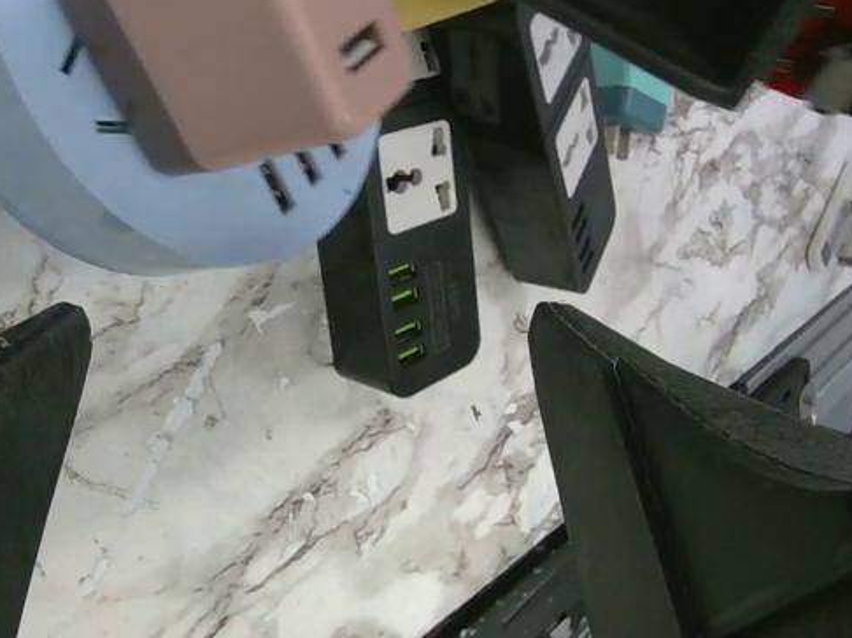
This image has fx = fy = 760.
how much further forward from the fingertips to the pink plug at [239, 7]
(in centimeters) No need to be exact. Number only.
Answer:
1
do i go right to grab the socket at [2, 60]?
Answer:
No.
